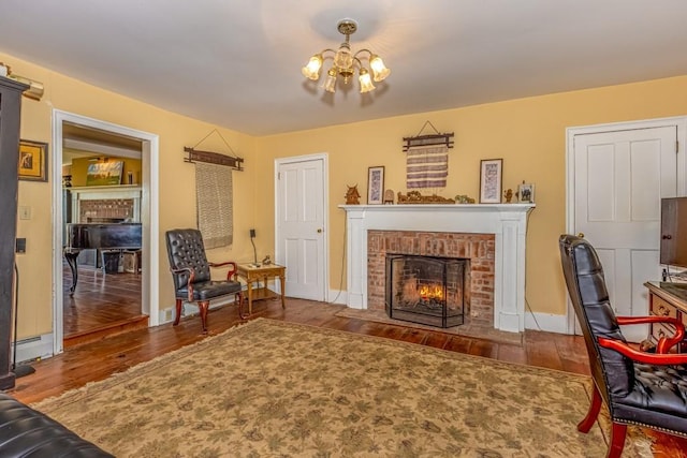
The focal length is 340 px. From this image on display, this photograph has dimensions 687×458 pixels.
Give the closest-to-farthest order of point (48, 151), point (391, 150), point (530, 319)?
point (48, 151) → point (530, 319) → point (391, 150)

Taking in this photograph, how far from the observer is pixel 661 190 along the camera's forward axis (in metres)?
3.18

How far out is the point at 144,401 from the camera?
2229 millimetres

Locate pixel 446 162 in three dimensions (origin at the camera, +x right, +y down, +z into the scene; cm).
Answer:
(125, -81, 410)

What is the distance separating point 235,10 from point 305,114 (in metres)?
2.15

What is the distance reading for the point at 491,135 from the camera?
388cm

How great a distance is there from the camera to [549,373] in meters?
2.64

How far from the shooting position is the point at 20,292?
285 centimetres

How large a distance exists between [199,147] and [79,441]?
4102 mm

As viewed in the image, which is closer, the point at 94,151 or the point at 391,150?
the point at 391,150

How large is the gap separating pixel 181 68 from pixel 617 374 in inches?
144

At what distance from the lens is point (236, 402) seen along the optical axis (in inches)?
87.6

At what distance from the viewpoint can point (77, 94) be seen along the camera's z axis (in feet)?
10.6

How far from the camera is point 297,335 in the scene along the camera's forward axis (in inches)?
138

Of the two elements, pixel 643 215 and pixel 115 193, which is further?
pixel 115 193

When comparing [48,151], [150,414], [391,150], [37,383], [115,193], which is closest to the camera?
[150,414]

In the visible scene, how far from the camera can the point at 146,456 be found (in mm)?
1725

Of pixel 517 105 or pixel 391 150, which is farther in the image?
pixel 391 150

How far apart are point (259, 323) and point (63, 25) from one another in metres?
3.10

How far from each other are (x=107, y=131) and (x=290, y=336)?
286 centimetres

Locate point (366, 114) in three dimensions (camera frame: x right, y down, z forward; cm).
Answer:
(29, -145, 427)

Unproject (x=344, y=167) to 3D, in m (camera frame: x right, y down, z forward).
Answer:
(0.01, -0.86, 4.76)

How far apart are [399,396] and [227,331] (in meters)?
2.09
